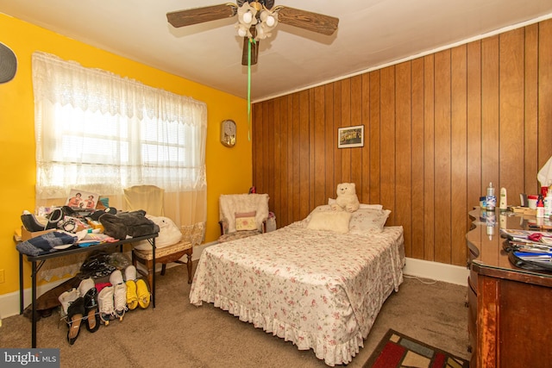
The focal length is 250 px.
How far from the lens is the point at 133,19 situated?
2260 millimetres

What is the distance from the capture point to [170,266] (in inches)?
133

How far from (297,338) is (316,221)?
1.51m

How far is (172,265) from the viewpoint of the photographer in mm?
3414

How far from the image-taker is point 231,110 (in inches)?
168

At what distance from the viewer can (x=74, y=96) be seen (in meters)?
2.52

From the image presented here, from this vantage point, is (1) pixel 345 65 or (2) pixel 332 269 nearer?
(2) pixel 332 269

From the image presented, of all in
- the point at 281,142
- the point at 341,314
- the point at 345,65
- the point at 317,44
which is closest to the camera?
the point at 341,314

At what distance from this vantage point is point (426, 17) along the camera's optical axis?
2.26 metres

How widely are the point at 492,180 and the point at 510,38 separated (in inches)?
54.8

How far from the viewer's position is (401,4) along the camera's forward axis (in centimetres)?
208

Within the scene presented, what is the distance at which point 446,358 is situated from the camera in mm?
1653

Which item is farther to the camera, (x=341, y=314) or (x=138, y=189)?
(x=138, y=189)

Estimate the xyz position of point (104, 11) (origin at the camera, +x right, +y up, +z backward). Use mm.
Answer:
(-1454, 1465, -2152)

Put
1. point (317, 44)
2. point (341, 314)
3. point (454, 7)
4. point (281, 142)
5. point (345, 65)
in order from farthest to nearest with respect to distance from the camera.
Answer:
point (281, 142) > point (345, 65) > point (317, 44) > point (454, 7) > point (341, 314)

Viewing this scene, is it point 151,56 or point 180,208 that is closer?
point 151,56

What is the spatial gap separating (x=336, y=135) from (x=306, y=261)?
2282 millimetres

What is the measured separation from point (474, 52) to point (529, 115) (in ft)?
2.71

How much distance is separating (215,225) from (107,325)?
2053mm

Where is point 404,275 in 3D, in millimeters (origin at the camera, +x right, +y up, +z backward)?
(1553, -1108, -3072)

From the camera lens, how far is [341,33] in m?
2.51

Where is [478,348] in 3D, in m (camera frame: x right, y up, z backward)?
(0.69, -0.56, -0.86)

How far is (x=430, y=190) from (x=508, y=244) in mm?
2105
